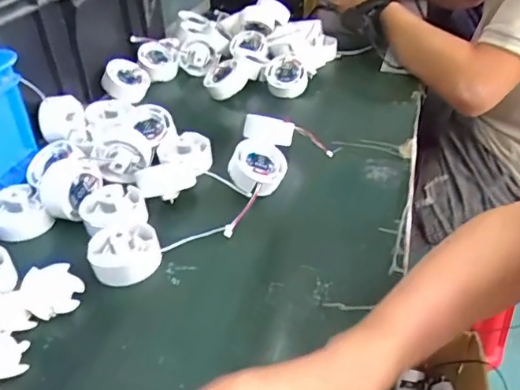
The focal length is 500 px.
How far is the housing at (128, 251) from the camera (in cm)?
41.7
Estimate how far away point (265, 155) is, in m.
0.510
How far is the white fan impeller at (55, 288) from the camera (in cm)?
38.6
